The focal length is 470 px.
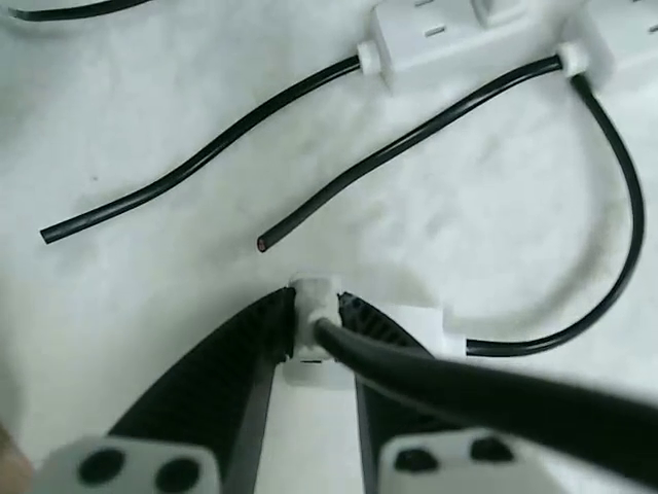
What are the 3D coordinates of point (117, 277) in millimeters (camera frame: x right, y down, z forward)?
(-79, 14, 180)

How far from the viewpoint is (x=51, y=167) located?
0.196 meters

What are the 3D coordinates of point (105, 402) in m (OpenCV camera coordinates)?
(-0.079, 0.059, 0.171)

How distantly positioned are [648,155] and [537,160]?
0.117 feet

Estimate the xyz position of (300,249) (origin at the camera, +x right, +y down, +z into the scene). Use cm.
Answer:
(-0.8, 0.3, 17.2)

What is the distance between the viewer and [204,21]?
20.1 centimetres

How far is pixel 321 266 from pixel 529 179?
79mm

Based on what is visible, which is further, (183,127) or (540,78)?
(183,127)

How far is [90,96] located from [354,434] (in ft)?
0.568

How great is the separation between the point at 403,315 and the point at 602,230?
73 mm

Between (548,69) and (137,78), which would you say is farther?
(137,78)

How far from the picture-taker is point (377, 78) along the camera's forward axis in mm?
182

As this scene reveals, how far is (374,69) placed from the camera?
0.174 metres

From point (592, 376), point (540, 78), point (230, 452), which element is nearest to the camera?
point (230, 452)

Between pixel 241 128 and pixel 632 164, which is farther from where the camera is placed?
pixel 241 128

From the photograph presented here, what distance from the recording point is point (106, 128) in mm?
196

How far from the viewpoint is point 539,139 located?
0.166 metres

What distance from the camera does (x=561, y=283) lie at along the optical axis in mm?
155

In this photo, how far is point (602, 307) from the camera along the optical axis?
149mm

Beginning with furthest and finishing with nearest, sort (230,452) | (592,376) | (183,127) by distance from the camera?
(183,127) > (592,376) > (230,452)

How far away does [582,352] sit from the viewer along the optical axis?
150 millimetres

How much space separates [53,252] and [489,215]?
0.168m

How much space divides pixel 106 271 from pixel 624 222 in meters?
0.187
